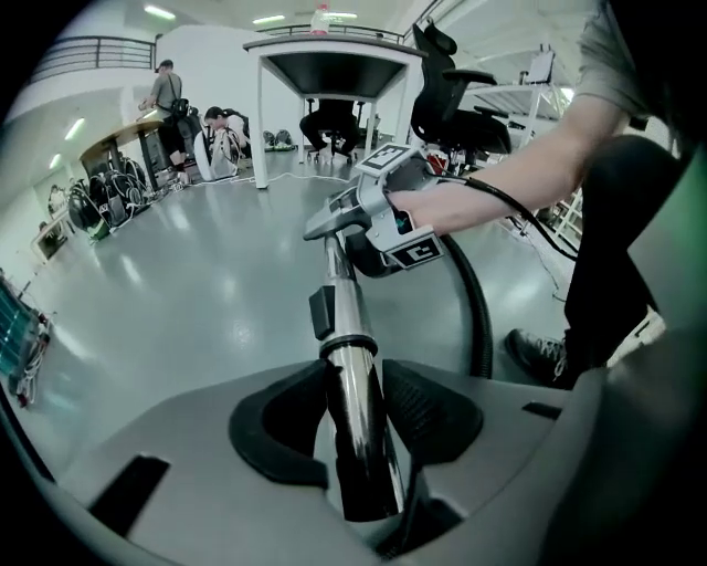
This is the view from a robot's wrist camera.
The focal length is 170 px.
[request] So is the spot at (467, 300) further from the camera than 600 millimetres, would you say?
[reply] nope
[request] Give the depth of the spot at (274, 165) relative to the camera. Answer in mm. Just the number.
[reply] 1405
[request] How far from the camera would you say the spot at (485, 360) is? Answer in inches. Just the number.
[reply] 9.9
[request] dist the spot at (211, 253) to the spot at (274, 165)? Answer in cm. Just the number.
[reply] 152.8
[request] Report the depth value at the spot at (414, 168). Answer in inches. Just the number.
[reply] 7.4
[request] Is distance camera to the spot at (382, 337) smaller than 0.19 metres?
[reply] nope
